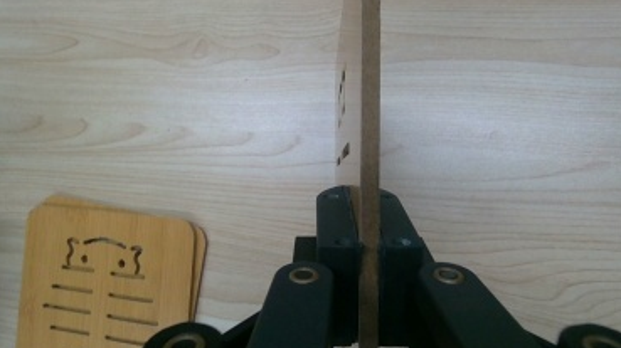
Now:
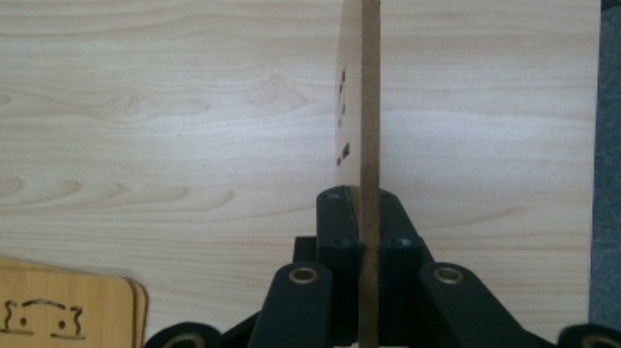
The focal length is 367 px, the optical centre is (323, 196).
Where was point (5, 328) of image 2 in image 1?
[67, 264]
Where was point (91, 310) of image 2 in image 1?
[151, 250]
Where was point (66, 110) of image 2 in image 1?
[133, 53]
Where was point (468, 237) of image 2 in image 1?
[544, 191]
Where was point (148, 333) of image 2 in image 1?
[206, 277]
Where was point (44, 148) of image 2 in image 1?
[110, 91]
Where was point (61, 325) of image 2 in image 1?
[121, 263]
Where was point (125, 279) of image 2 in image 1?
[186, 222]
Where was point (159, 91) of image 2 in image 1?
[228, 36]
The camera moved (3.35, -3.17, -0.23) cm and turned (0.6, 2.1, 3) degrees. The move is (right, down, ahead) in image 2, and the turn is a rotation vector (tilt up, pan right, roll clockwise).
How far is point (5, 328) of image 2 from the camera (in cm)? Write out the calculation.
In image 1: (67, 264)
Lens distortion: small
With the camera's turn undone = (67, 264) rotated by (-0.6, -2.1, -3) degrees = (50, 284)
Disparity in x = 50 − 5 = 45 px
Pixels from centre = 50 − 323 = -273 px
Depth = (focal length × move right − pixels from centre × move ahead) ÷ disparity = (367 × 3.35 − (-273) × (-0.23)) ÷ 45 = (1229.45 − 62.79) ÷ 45 = 1166.66 ÷ 45 = 25.9 cm
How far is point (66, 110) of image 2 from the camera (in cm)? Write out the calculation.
In image 1: (133, 53)
Lens distortion: small
With the camera's turn undone = (133, 53) rotated by (-0.6, -2.1, -3) degrees = (109, 65)
Disparity in y = 65 − 110 = -45 px
Pixels from centre = 65 − 196 = -131 px
Depth = (focal length × move down − pixels from centre × move ahead) ÷ disparity = (367 × (-3.17) − (-131) × (-0.23)) ÷ (-45) = (-1163.39 − 30.13) ÷ (-45) = -1193.52 ÷ (-45) = 26.5 cm
